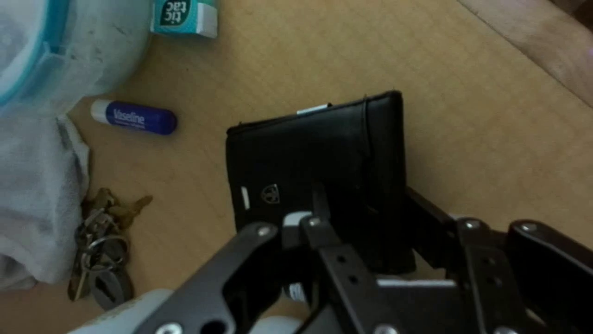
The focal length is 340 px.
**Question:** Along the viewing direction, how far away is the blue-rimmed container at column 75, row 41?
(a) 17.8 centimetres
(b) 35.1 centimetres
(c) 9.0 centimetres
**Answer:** a

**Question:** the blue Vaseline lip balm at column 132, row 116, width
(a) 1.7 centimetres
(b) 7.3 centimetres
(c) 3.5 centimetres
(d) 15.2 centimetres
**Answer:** a

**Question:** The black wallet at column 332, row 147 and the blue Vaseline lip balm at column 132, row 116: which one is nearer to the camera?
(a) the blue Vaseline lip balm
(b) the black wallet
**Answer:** b

